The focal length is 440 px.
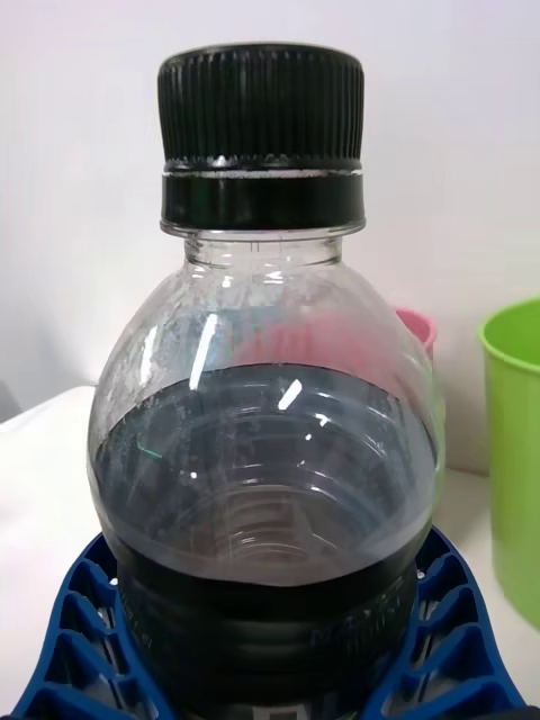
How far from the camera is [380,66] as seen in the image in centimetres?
39.2

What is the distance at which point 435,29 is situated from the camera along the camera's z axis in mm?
355

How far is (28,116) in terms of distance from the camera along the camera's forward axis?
2.425 feet

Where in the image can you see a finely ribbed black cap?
(261, 135)

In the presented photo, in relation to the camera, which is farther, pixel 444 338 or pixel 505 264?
pixel 444 338

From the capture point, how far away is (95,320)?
2.916 ft

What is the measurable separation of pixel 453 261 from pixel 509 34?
17.7 centimetres

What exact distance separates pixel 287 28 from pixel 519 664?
1.902 ft

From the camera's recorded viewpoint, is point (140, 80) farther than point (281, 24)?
Yes

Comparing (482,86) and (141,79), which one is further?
(141,79)

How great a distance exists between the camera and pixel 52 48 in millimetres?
638

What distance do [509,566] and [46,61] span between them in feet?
2.82

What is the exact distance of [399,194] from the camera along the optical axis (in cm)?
42.9

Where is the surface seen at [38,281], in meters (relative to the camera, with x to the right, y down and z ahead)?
(-0.499, -0.180, 0.968)

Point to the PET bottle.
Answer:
(264, 450)

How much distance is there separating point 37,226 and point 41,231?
10mm

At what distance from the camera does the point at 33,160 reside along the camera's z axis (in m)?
0.79

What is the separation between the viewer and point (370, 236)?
0.47 m

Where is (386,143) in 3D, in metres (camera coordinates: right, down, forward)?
(0.115, -0.209, 0.417)
